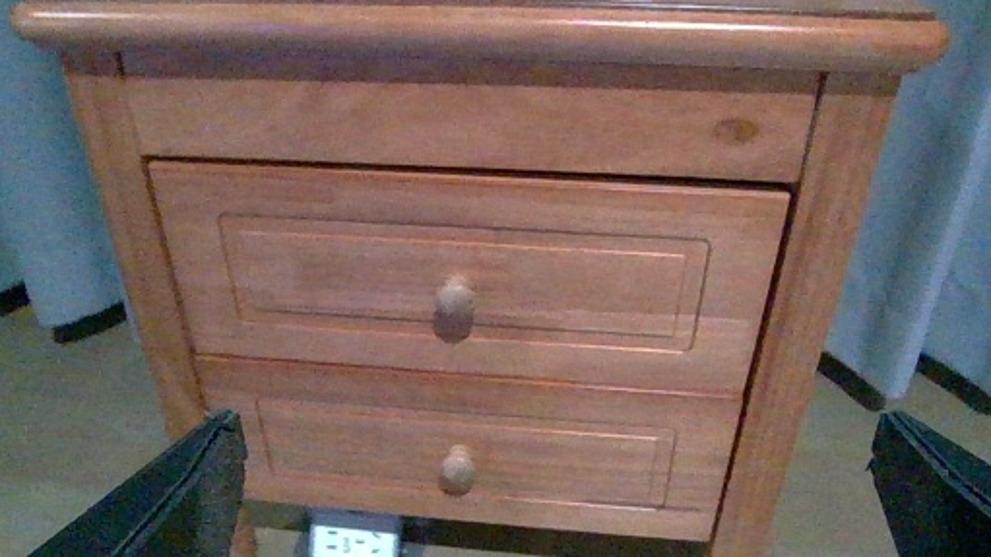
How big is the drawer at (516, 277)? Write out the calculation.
Real span ≈ 37.1 cm
Edges: (171, 257), (764, 293)
Apparent span = sqrt((764 - 171)^2 + (293 - 257)^2) = 594 px
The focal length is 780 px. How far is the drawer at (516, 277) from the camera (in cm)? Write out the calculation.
Distance from the camera = focal length * real span / apparent span = 780 * 37.1 / 594 = 48.7 cm
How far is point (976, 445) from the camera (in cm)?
82.1
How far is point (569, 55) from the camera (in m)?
0.386
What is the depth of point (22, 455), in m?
0.818
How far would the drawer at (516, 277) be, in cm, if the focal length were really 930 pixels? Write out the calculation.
Distance from the camera = focal length * real span / apparent span = 930 * 37.1 / 594 = 58.1 cm
